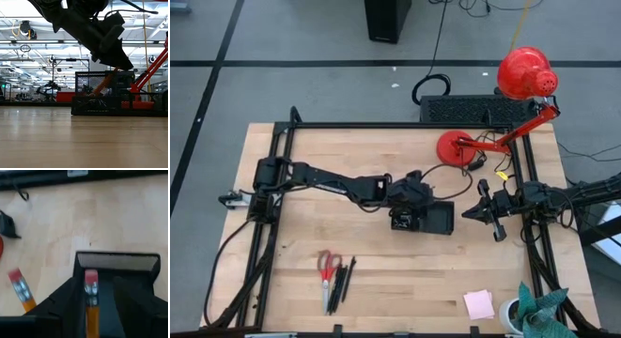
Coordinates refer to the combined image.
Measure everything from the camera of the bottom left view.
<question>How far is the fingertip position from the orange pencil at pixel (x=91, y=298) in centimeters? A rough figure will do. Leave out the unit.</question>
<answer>3</answer>
